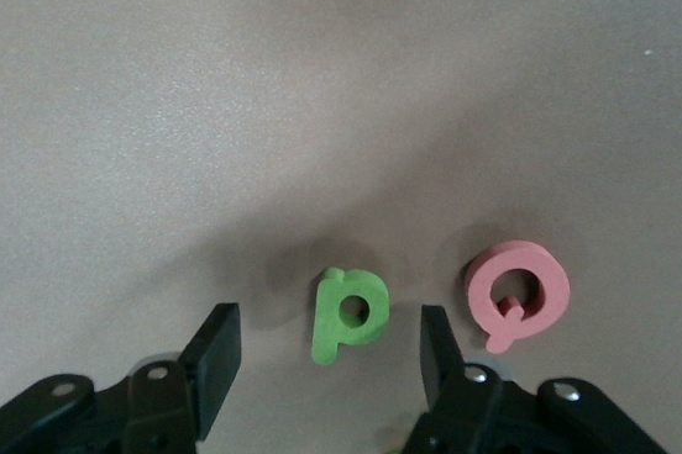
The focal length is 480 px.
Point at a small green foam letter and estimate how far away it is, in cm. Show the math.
Location: (349, 311)
Endpoints: (313, 314), (387, 320)
Size in pixels = sqrt((387 - 313)^2 + (320 - 314)^2) = 74 px
Actual size ≈ 2.5 cm
Depth = focal length * actual size / size in pixels = 480 * 2.5 / 74 = 16.2 cm
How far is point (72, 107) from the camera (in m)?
0.150
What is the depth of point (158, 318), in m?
0.167
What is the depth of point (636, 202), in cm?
15.7
